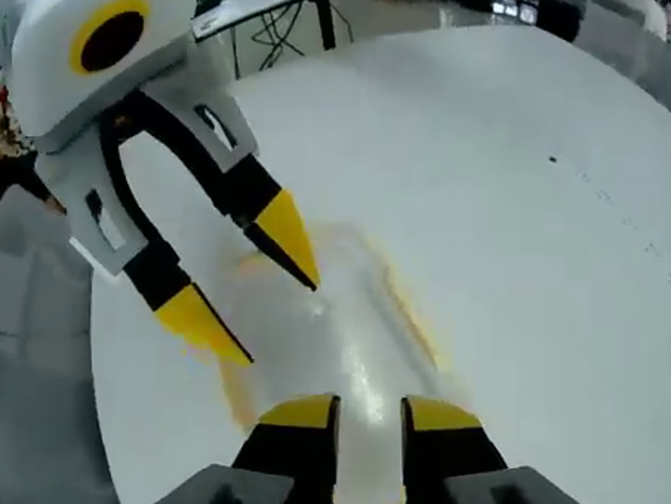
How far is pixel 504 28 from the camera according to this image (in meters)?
0.623

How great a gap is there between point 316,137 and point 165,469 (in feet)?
1.297

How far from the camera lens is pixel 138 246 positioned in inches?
4.24

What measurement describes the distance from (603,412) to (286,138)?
1.482 ft

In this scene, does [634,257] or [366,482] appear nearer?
[366,482]

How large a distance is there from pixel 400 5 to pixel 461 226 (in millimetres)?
4670

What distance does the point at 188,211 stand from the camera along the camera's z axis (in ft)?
1.126

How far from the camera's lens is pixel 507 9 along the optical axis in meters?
2.778

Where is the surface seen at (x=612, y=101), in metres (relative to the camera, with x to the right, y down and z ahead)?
(0.538, -0.310, 0.384)

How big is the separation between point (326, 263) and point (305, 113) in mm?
257

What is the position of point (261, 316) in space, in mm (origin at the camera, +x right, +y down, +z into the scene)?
(-62, 53, 253)

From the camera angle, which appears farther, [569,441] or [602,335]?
[602,335]

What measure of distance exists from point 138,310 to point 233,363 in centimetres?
13.5

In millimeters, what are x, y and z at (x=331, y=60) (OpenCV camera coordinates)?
(-17, -376, 534)

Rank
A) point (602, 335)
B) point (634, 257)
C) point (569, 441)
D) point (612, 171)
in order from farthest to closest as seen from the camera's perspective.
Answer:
point (612, 171) > point (634, 257) > point (602, 335) > point (569, 441)

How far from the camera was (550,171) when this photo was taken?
11.59 inches

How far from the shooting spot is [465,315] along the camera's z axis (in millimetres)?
225

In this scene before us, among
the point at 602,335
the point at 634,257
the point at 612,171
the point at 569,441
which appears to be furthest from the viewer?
the point at 612,171

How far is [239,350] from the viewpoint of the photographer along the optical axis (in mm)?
128

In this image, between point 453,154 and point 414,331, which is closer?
point 414,331

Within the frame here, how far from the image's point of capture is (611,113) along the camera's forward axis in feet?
1.178

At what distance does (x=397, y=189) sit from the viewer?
30.7 centimetres

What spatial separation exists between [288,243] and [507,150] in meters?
0.313
